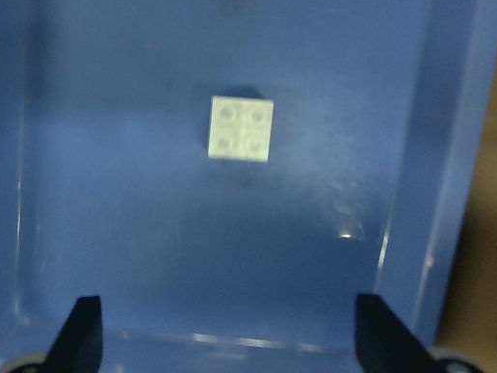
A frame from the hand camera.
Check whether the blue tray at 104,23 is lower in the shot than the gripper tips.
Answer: no
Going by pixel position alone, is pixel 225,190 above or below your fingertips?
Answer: above
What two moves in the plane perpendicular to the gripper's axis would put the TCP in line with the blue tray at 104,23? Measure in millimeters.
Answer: 60 mm to the left, 110 mm up
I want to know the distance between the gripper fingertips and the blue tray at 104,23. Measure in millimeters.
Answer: 149 mm
